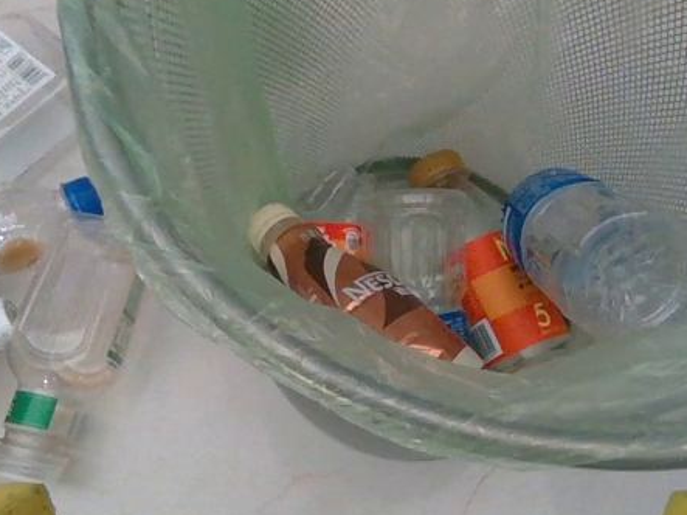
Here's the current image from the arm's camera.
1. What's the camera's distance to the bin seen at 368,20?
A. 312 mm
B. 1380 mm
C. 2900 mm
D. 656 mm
A
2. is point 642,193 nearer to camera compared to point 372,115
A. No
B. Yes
B
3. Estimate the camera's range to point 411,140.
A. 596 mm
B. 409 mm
B
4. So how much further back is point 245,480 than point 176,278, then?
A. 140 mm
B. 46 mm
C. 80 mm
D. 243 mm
D
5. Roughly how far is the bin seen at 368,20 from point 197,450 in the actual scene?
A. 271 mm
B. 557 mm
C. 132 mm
A
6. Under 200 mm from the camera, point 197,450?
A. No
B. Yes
A
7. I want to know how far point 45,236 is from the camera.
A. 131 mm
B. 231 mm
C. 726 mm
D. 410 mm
D
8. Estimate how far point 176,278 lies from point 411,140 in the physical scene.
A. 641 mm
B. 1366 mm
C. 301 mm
C
